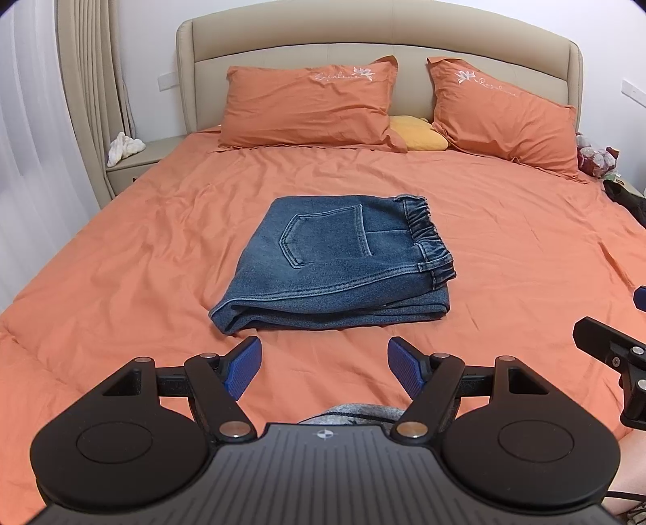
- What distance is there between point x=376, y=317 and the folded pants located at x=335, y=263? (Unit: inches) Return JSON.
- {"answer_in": 3.7}
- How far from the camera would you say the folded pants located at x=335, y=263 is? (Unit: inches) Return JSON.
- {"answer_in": 16.5}
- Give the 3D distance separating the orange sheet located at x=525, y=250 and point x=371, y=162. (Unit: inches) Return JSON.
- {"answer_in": 19.8}
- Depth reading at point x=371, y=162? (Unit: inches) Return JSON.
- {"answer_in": 32.8}
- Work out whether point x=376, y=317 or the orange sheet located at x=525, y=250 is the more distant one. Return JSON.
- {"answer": "orange sheet located at x=525, y=250"}
